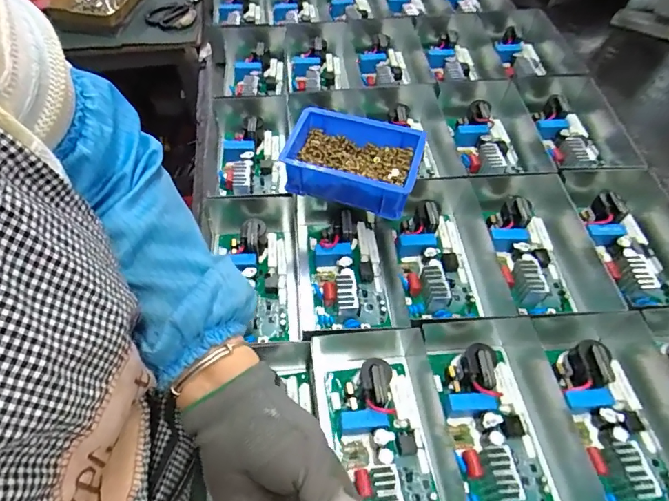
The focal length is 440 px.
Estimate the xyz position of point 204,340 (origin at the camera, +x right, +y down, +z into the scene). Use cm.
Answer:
(-8.9, 6.2, 29.5)

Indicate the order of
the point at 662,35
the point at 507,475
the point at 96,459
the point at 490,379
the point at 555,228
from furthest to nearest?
the point at 662,35, the point at 555,228, the point at 490,379, the point at 507,475, the point at 96,459

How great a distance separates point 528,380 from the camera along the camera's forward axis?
487 mm

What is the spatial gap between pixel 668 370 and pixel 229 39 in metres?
0.760

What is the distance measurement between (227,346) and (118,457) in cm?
9.2

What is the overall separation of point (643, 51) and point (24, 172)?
1128 millimetres

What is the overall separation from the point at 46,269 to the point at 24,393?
0.169 ft

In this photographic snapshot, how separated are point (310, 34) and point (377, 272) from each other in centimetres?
47.4

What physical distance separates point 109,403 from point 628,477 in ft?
1.382

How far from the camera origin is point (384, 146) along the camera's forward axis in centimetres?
53.0

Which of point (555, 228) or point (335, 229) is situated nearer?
point (335, 229)

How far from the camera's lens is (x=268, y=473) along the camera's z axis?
28.1 cm

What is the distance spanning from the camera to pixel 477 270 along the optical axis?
57.7cm

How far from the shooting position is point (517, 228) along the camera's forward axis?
0.545 metres

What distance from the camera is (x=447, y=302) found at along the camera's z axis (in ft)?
1.624

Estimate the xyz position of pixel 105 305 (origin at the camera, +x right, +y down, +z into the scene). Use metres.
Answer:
(-0.112, 0.027, 0.206)

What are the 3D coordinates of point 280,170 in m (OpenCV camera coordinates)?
(-0.076, -0.111, 0.612)

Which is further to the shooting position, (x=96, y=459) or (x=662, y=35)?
(x=662, y=35)

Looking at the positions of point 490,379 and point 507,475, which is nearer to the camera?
point 507,475

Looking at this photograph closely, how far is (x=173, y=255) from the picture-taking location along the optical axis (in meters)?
0.311

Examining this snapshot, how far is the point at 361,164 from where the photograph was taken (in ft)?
1.718

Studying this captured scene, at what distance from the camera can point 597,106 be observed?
28.43 inches

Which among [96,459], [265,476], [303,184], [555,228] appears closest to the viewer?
[96,459]
